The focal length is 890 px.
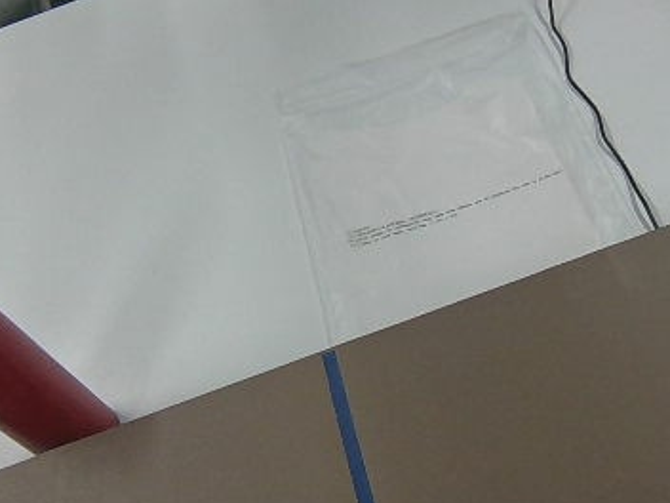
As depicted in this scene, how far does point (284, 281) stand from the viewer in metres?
0.810

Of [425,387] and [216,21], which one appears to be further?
[216,21]

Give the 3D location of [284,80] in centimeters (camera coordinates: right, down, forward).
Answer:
(-5.2, -18.1, 97.0)

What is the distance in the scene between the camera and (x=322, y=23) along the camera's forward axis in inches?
39.69

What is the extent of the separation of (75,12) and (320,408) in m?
0.747

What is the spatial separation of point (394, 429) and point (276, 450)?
8.0 centimetres

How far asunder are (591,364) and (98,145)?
62.7cm

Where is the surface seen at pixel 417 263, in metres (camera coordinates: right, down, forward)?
(0.073, 0.011, 0.776)

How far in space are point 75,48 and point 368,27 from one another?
0.364 metres

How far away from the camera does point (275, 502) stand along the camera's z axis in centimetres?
56.8

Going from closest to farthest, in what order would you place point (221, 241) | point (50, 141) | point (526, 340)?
1. point (526, 340)
2. point (221, 241)
3. point (50, 141)

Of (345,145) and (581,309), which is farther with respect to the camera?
(345,145)

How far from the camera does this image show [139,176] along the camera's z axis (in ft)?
3.100

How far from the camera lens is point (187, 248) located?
867 mm

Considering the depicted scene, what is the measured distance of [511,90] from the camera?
0.866 metres

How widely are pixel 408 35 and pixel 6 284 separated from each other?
0.478 meters

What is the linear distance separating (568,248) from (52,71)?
66.3 cm

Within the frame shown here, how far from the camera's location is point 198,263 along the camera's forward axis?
852mm

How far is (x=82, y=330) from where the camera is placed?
84.3cm

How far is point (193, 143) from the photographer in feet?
3.123

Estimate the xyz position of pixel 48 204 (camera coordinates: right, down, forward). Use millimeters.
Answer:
(-292, -47, 957)

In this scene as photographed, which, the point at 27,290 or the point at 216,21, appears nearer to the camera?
the point at 27,290

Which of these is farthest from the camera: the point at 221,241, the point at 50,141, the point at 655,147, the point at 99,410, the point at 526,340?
the point at 50,141
